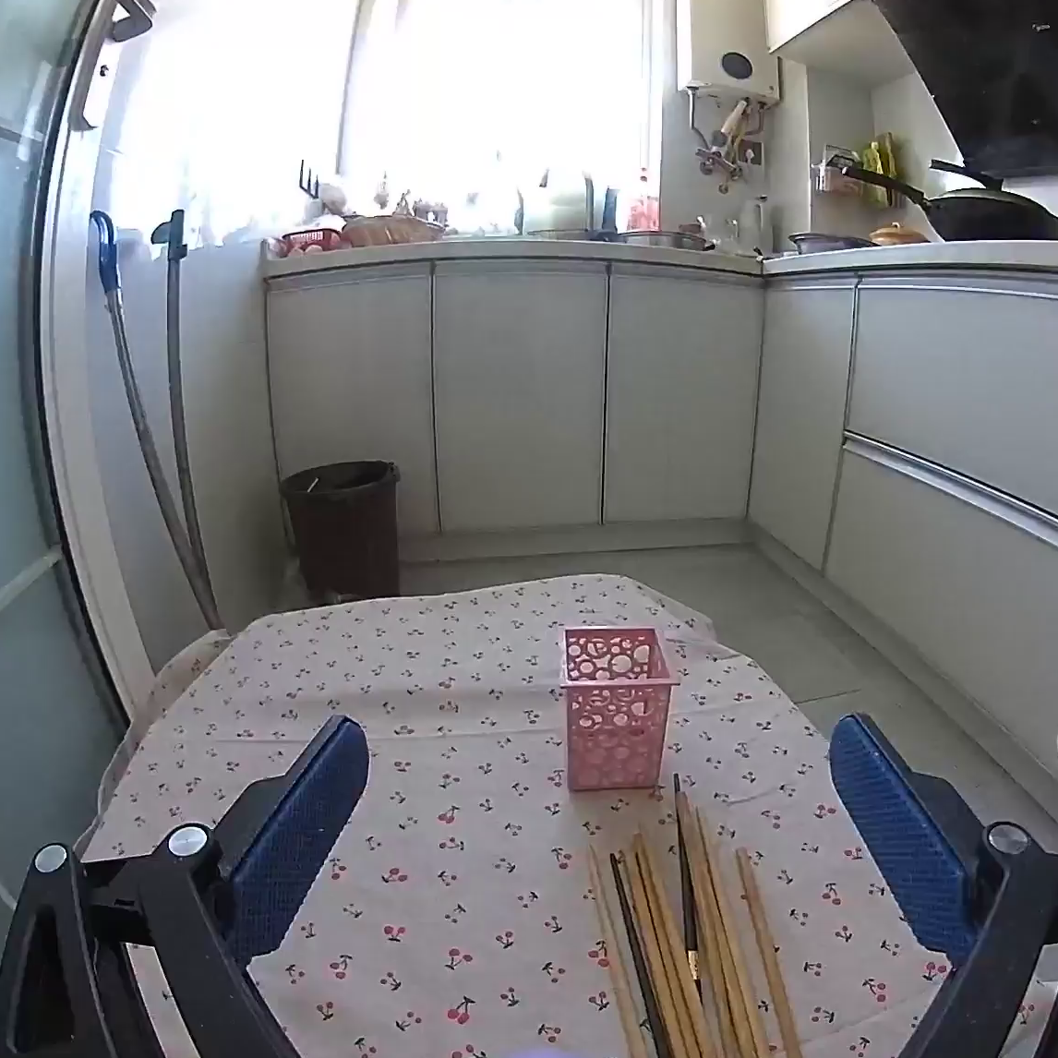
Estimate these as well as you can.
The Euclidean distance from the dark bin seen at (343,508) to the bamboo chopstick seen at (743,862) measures 36 inches.
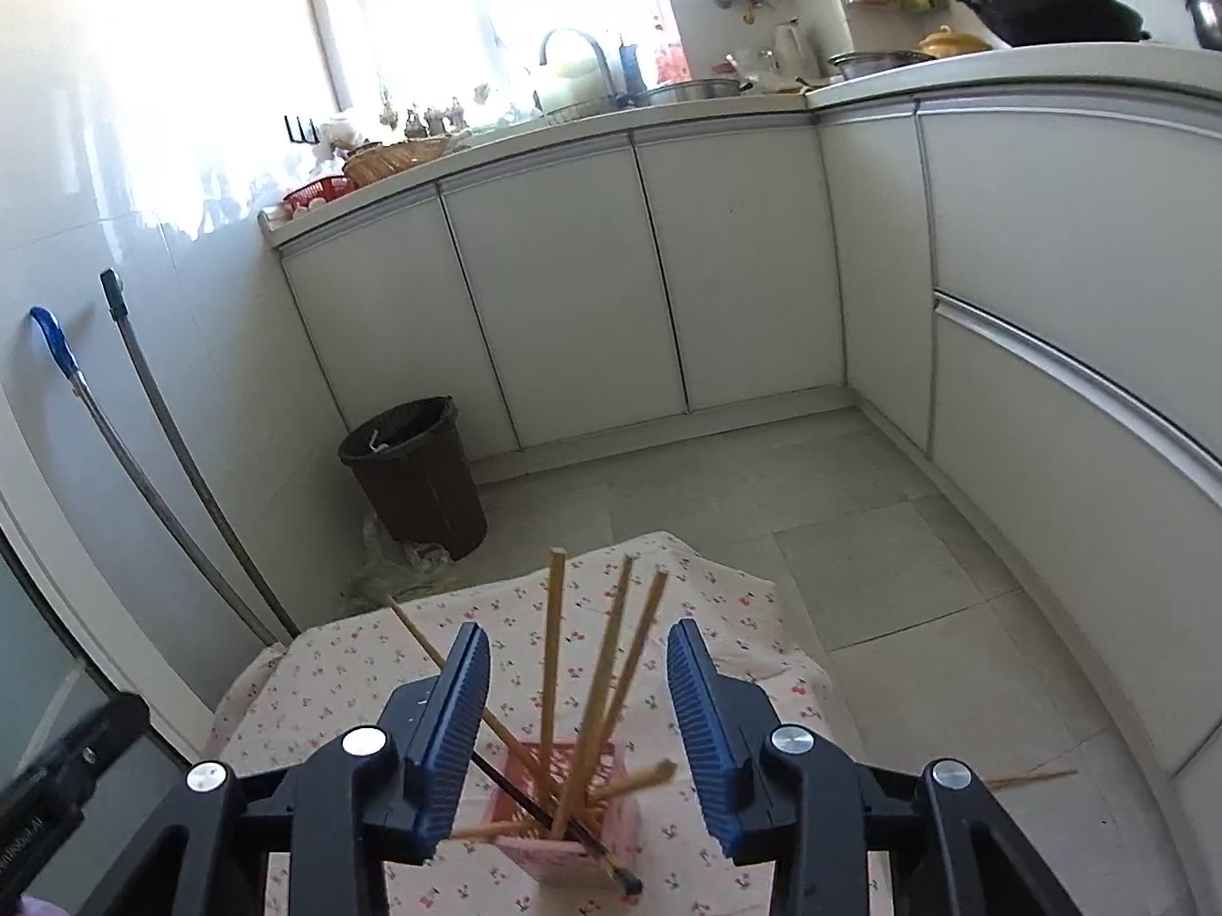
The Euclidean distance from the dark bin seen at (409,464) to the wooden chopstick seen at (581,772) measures 31 inches.
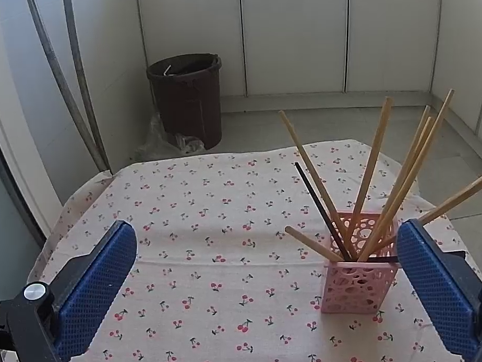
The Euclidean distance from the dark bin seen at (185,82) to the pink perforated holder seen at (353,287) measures 32 inches.
